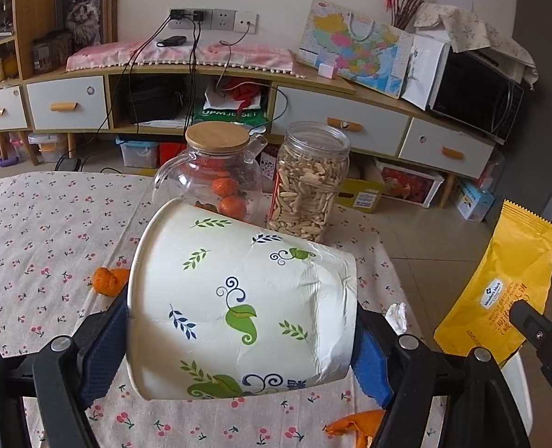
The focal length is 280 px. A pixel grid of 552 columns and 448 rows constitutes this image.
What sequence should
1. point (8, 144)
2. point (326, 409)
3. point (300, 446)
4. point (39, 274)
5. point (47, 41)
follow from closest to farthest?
point (300, 446)
point (326, 409)
point (39, 274)
point (47, 41)
point (8, 144)

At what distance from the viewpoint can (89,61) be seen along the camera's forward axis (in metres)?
0.696

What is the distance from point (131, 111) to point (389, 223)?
100.4 centimetres

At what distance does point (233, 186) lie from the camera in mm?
364

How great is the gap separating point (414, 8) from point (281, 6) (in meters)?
0.532

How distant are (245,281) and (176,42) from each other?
3.153 ft

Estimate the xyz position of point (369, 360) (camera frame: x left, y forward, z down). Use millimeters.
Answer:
(-31, 79, 43)

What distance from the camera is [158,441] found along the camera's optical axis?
18.4cm

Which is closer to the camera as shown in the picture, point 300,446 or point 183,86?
point 300,446

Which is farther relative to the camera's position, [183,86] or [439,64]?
[183,86]

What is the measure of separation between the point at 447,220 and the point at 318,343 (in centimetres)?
128.6

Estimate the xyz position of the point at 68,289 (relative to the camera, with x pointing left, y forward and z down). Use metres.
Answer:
(0.243, 0.267, 0.082)

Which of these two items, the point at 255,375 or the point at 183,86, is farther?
the point at 183,86

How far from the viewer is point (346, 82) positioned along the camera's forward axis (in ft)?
2.848

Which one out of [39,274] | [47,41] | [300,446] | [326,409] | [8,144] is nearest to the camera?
[300,446]

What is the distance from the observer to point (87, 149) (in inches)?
36.85

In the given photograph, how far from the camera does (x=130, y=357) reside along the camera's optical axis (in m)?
0.083

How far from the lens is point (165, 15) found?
80.9cm

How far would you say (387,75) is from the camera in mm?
910

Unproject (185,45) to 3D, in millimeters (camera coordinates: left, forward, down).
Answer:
(271, 750, -573)

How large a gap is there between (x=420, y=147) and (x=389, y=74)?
0.297 m

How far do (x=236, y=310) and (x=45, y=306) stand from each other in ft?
0.996

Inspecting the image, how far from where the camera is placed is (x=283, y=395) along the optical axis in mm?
246
